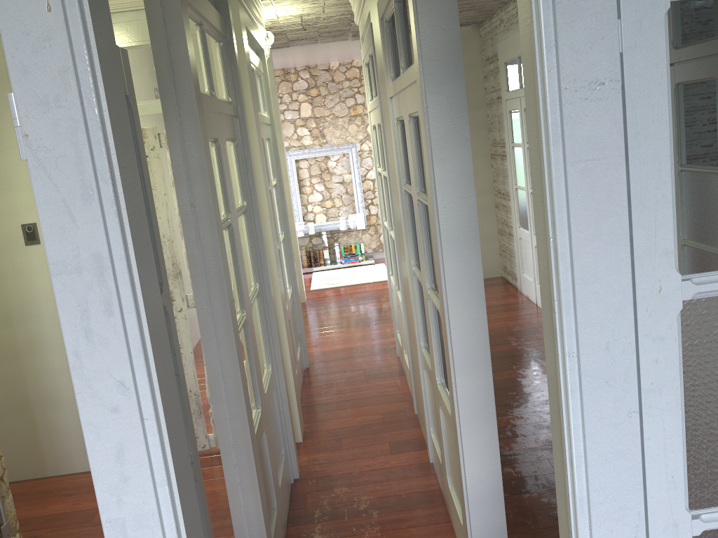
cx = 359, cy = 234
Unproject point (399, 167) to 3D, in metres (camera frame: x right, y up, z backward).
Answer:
(0.22, 0.36, -3.33)

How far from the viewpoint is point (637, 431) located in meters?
1.04

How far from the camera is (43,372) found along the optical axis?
12.8 ft

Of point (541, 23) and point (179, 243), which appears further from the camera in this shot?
point (179, 243)

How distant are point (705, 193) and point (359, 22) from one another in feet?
14.0

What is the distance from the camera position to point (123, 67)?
53.8 inches

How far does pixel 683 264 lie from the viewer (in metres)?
1.03

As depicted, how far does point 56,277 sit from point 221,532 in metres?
2.67

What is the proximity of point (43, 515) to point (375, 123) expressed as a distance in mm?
3273

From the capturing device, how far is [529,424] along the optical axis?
389 cm

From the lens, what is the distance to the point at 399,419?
4.18 metres

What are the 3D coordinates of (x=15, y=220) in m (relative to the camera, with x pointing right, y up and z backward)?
(-2.07, 0.08, -3.74)

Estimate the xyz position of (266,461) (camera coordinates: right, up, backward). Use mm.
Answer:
(-432, -1060, -2887)

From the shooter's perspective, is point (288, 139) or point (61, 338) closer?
point (61, 338)

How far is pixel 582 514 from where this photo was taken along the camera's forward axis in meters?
1.08

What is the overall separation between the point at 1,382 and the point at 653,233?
4.07 meters

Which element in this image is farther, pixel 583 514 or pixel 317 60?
pixel 317 60

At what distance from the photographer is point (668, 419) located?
1.06 meters

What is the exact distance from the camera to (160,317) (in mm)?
1083

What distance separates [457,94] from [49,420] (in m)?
3.37

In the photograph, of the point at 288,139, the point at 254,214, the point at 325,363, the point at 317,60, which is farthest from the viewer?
the point at 288,139

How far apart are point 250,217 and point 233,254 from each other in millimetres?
593

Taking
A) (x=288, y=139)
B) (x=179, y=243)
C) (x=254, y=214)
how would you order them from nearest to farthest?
(x=254, y=214)
(x=179, y=243)
(x=288, y=139)
